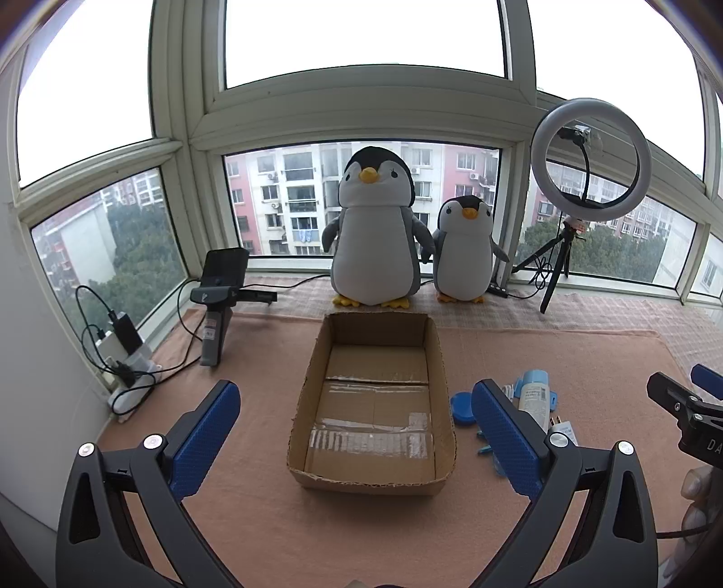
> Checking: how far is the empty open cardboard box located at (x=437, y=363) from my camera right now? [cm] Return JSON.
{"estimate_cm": 36.0}
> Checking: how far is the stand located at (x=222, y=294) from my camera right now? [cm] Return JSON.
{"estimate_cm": 42.3}
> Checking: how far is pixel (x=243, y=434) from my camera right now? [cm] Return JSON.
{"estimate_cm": 32.4}
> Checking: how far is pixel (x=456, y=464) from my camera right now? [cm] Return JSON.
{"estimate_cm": 28.2}
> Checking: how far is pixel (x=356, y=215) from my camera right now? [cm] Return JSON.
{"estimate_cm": 47.9}
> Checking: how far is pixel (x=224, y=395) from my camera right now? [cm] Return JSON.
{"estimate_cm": 9.1}
